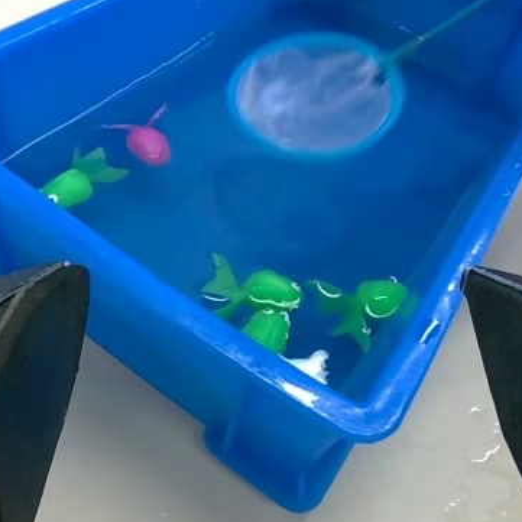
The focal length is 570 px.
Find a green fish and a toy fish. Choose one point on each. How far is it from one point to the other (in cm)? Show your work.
Green fish: pixel (265, 291), depth ≈ 21.7 cm
Toy fish: pixel (381, 298), depth ≈ 22.2 cm
Offset in the image plane ≈ 4.5 cm
Depth offset = 22.2 - 21.7 = 0.5 cm
Straight-line distance = √(offset in the image plane² + depth offset²) = √(4.5² + 0.5²) = 4.5 cm
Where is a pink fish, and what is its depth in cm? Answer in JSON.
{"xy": [145, 142], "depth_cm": 24.5}
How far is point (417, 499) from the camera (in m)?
0.20
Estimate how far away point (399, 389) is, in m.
0.14
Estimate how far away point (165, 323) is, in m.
0.15
